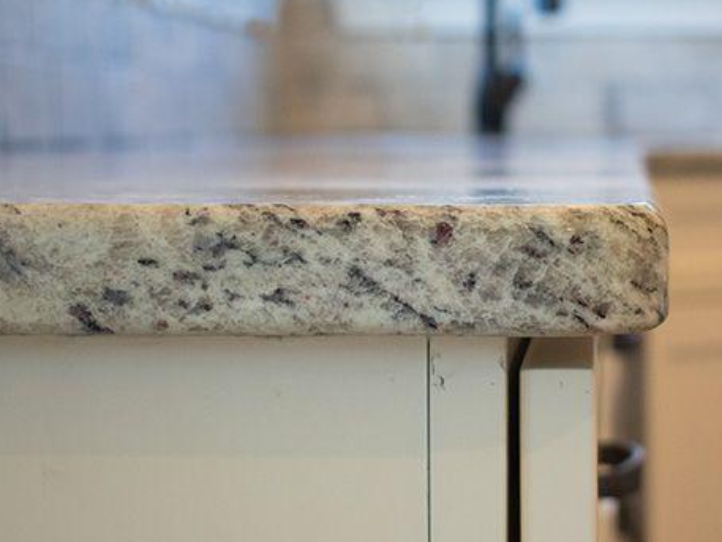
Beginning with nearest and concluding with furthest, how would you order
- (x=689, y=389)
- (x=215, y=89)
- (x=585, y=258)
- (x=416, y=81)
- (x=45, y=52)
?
(x=585, y=258) → (x=45, y=52) → (x=689, y=389) → (x=215, y=89) → (x=416, y=81)

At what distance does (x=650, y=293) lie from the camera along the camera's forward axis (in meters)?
0.51

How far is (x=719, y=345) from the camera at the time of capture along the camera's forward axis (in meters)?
2.30

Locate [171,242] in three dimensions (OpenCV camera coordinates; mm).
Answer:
(-57, -8, 518)

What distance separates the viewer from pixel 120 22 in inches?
85.8

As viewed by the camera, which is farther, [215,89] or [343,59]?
[343,59]

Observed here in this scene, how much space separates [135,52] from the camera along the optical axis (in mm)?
2257

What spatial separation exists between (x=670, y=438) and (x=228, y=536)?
1.80 m

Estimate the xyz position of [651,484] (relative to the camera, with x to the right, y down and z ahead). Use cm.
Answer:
(39, 29, 226)

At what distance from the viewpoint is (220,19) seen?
2.74m

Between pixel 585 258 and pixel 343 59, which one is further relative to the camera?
pixel 343 59

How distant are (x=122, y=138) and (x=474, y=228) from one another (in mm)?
1727

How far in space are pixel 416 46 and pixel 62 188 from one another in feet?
8.61

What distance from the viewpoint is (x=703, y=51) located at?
3169mm

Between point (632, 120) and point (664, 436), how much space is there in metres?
1.05

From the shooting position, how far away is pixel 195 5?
8.28 ft

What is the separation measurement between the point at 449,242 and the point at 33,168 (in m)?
0.67

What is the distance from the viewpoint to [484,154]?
5.26ft

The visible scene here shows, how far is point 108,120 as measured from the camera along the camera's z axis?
2.14 metres

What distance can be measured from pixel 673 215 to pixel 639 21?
3.26 feet

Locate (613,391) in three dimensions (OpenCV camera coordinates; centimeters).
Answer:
(32, 15, 212)

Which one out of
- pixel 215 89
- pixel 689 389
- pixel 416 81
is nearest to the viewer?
pixel 689 389

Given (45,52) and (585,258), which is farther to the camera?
(45,52)
